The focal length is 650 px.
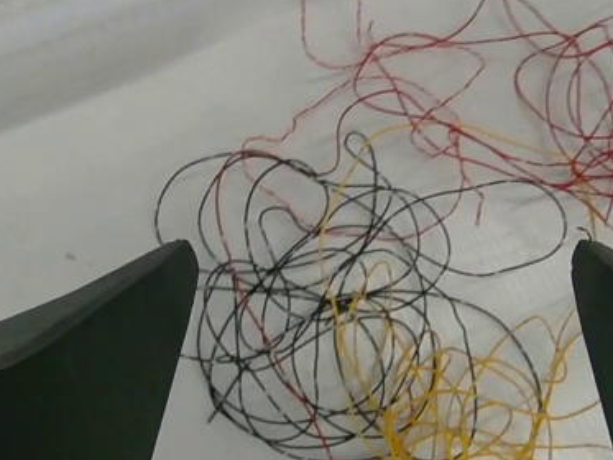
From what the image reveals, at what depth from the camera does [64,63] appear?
421 millimetres

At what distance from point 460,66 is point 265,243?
0.18 m

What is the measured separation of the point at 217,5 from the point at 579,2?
0.26m

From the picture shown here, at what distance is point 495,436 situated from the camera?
38.6 centimetres

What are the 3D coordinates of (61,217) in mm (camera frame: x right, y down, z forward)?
(-149, -8, 404)

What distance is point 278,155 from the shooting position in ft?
1.36

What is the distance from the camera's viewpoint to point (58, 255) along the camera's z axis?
1.311 feet

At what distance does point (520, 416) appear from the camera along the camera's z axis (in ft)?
1.27

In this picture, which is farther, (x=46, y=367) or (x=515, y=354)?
(x=515, y=354)

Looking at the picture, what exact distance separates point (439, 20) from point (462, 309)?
200 millimetres

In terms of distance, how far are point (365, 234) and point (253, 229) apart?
0.07 metres

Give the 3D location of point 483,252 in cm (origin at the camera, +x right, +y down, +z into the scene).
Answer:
(11.1, 1.5, 40.6)

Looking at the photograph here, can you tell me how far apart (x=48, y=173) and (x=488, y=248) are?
10.92 inches

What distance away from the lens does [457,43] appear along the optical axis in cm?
43.1

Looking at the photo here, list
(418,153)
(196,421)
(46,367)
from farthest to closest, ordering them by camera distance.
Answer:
1. (418,153)
2. (196,421)
3. (46,367)

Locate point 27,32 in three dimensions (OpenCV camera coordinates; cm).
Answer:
(-13.4, -9.4, 31.3)

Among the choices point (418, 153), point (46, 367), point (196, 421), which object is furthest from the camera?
point (418, 153)

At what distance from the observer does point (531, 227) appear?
0.41 metres

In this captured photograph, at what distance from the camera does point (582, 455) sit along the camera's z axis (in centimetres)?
38.5

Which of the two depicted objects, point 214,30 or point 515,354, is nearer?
point 515,354

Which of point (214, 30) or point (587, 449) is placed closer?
point (587, 449)

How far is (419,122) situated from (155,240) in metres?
0.18

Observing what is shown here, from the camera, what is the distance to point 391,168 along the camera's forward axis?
1.359ft
